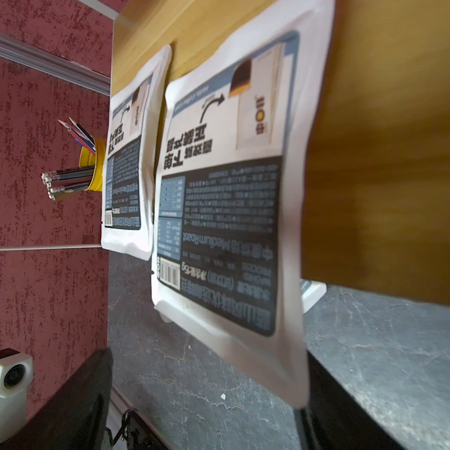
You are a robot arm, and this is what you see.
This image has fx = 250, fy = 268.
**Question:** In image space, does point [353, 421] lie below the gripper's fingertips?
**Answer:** Yes.

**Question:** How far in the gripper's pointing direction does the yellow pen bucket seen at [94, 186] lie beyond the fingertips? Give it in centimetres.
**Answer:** About 35.0 cm.

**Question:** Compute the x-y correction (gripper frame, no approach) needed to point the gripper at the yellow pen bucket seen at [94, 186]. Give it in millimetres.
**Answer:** Go 179 mm left and 58 mm down.

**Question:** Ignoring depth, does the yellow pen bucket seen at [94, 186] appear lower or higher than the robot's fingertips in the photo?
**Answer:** The yellow pen bucket seen at [94, 186] is higher in the photo.

